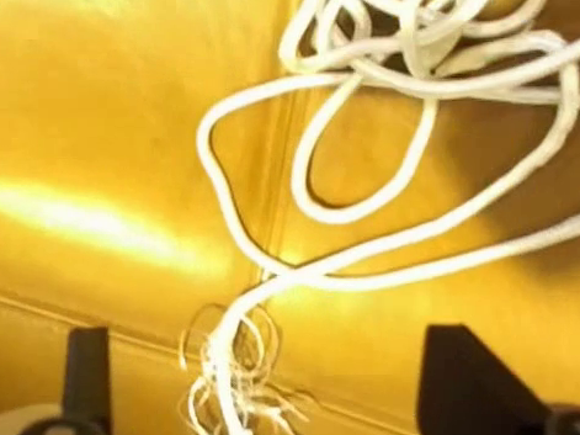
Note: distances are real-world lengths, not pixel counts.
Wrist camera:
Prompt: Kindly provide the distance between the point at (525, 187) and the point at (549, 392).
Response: Best guess: 9.6 centimetres.

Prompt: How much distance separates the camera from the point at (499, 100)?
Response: Its depth is about 40.9 centimetres.

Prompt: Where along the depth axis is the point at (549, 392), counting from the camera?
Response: Somewhere near 43.6 centimetres.

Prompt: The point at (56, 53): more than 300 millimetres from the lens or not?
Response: Yes

